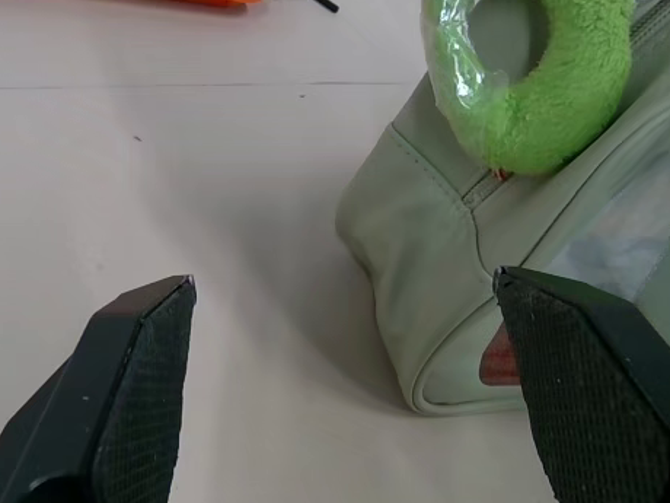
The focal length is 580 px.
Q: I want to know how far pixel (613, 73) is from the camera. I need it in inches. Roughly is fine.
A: about 7 inches
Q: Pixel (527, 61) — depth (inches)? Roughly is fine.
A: about 7 inches
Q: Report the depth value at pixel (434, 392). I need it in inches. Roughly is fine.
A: about 9 inches
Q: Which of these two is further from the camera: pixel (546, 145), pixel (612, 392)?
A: pixel (546, 145)
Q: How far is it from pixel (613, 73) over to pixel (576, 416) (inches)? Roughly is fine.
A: about 5 inches
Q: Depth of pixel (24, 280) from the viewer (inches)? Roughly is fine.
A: about 7 inches
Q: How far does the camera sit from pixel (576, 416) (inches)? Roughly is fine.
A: about 3 inches
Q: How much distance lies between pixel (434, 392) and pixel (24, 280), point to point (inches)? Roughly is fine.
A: about 6 inches
